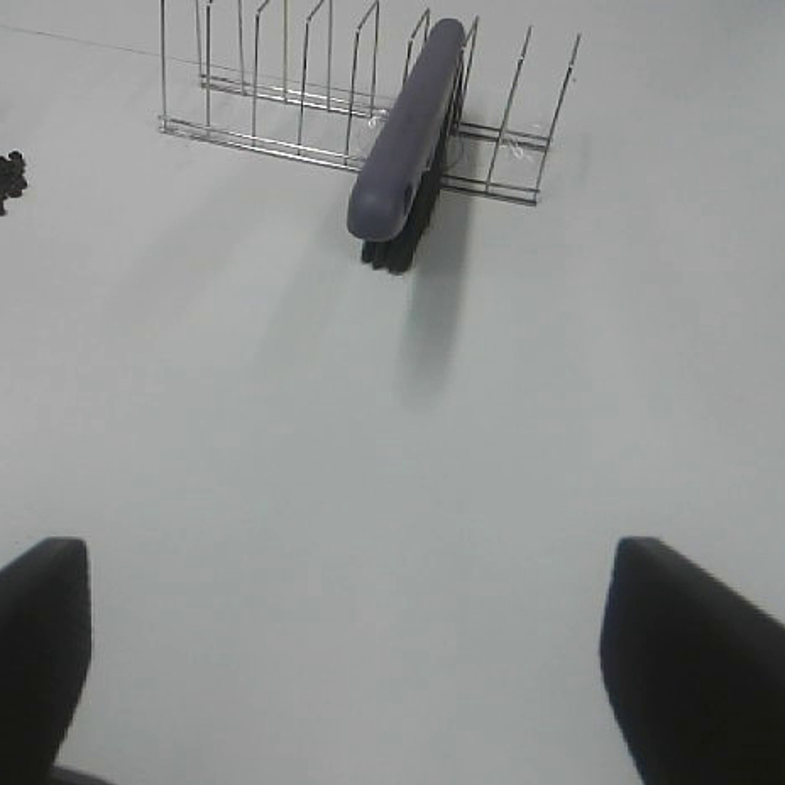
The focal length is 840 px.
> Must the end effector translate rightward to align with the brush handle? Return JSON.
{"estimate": true}
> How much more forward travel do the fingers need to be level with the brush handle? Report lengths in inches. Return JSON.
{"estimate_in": 11.7}
